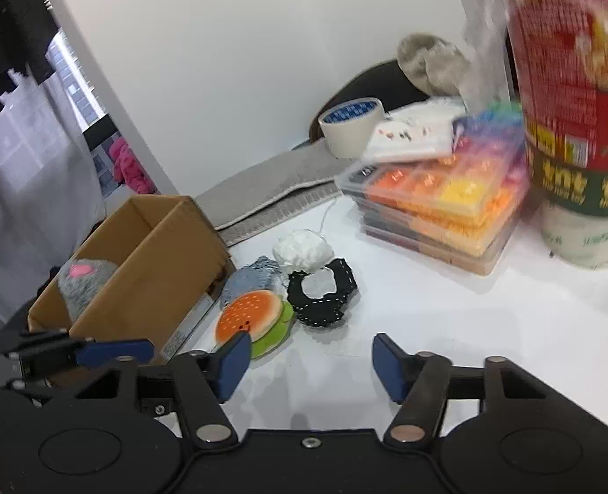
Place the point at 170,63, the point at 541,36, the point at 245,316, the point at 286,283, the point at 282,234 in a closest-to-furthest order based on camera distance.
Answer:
the point at 541,36 → the point at 245,316 → the point at 286,283 → the point at 282,234 → the point at 170,63

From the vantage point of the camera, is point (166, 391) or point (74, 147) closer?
point (166, 391)

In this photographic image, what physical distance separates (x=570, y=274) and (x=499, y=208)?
7.5cm

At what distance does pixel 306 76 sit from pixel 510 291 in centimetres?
87.6

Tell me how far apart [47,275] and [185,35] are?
5.441 ft

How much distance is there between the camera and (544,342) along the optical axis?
155 millimetres

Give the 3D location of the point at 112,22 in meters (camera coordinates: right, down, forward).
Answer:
(-0.427, -0.502, 0.508)

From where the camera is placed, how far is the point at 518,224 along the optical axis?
9.00 inches

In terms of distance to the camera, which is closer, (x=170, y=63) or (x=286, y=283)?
(x=286, y=283)

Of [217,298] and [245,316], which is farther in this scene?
[217,298]

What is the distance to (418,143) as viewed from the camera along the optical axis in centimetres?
24.6

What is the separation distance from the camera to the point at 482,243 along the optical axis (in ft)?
0.612

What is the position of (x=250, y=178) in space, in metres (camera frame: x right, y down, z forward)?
(-0.078, -0.100, 0.470)

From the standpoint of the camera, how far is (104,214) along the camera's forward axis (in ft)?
5.302

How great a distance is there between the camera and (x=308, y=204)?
37.1cm

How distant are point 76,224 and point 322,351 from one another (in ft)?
6.275

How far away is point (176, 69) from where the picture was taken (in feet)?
2.123

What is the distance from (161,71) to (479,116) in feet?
2.218

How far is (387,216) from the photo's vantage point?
253mm

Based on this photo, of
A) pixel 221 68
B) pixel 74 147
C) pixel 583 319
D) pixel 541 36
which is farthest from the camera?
pixel 74 147

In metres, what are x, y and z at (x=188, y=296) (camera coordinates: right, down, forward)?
(-0.102, 0.043, 0.275)

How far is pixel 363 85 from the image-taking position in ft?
2.570

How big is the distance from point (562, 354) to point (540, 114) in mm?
141
